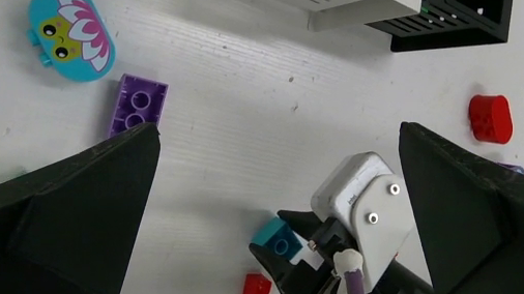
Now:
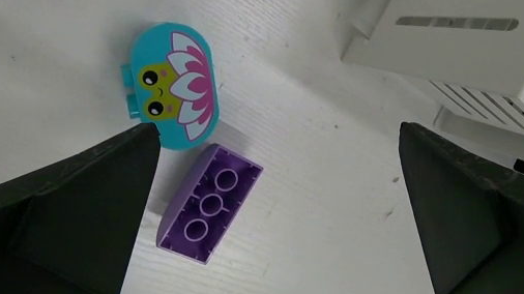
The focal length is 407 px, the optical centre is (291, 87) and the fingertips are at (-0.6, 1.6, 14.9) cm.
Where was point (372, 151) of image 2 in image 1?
[262, 60]
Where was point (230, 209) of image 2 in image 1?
[151, 122]
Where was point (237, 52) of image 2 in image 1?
[121, 5]
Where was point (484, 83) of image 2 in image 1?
out of view
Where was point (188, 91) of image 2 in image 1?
[83, 34]
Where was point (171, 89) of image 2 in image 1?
[69, 35]
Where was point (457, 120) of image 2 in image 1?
[321, 17]
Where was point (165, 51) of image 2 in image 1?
[55, 7]
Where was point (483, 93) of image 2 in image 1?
out of view
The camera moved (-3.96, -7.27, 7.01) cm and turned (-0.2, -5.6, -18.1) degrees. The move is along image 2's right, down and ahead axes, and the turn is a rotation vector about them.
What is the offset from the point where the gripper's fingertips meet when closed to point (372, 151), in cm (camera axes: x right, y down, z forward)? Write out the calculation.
Same point in image 1: (262, 60)
Lens distortion: small
Without the rotation = (262, 60) rotated by (0.2, 5.6, 18.1) degrees = (311, 57)
Shift in y = 57 − 151 = -94 px
Pixels from centre = 57 − 87 = -30 px
Depth = (focal length × move down − pixels from centre × move ahead) ÷ shift = (407 × (-7.27) − (-30) × 7.01) ÷ (-94) = (-2958.89 − (-210.3)) ÷ (-94) = -2748.59 ÷ (-94) = 29.2 cm
Right of the camera = (x − centre x) × depth ÷ focal length = (372 − 291) × 29.2 ÷ 407 = 5.8 cm
Down from the camera = (y − centre y) × depth ÷ focal length = (151 − 87) × 29.2 ÷ 407 = 4.6 cm
Offset = (right, down, depth) − fingertips = (5.8, 4.6, 29.2) − (-0.6, 1.6, 14.9) = (6.4, 3.0, 14.3) cm
Between the fingers? no
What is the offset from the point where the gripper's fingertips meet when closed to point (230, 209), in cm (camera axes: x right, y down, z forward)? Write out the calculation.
Same point in image 1: (151, 122)
Lens distortion: small
Without the rotation = (151, 122) rotated by (0.2, 5.6, 18.1) degrees = (190, 82)
Shift in y = 82 − 209 = -127 px
Pixels from centre = 82 − 87 = -5 px
Depth = (focal length × move down − pixels from centre × move ahead) ÷ shift = (407 × (-7.27) − (-5) × 7.01) ÷ (-127) = (-2958.89 − (-35.05)) ÷ (-127) = -2923.84 ÷ (-127) = 23.0 cm
Right of the camera = (x − centre x) × depth ÷ focal length = (230 − 291) × 23.0 ÷ 407 = -3.4 cm
Down from the camera = (y − centre y) × depth ÷ focal length = (209 − 87) × 23.0 ÷ 407 = 6.9 cm
Offset = (right, down, depth) − fingertips = (-3.4, 6.9, 23.0) − (-0.6, 1.6, 14.9) = (-2.8, 5.3, 8.1) cm
Between the fingers? no
